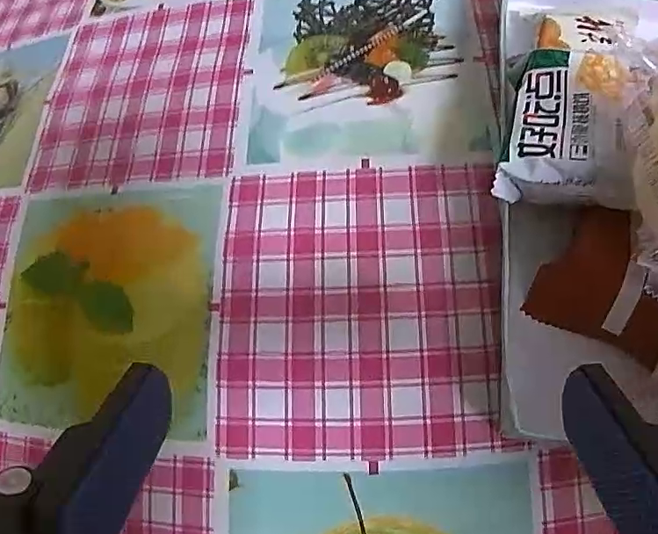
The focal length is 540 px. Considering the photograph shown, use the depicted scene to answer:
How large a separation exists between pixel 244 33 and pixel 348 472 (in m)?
0.231

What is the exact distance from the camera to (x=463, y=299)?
8.32 inches

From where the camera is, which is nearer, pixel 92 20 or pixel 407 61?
pixel 407 61

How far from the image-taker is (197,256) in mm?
233

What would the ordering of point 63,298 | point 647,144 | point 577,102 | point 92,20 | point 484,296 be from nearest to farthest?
point 647,144, point 577,102, point 484,296, point 63,298, point 92,20

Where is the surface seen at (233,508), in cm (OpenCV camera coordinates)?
(-3.8, 9.4, 19.3)

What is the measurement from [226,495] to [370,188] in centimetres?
14.3

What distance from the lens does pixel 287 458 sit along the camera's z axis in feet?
0.650

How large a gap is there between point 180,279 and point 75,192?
0.272 ft

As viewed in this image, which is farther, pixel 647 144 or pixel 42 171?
pixel 42 171

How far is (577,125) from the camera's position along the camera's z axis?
17.6 centimetres

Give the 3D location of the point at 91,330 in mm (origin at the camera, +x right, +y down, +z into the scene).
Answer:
(-108, 30, 227)

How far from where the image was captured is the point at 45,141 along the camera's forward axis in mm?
272

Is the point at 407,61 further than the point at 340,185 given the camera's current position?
Yes

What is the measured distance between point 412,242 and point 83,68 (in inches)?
8.87

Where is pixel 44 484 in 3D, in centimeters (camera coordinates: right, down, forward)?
(-4.6, 3.5, 7.3)

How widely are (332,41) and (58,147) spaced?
163 millimetres

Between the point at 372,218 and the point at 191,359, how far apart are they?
3.81 inches

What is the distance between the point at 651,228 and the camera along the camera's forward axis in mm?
145

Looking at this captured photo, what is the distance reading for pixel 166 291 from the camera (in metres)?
0.229

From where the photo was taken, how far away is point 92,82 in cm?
28.3

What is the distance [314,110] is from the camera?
0.830ft

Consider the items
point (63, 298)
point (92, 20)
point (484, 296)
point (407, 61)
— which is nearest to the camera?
point (484, 296)
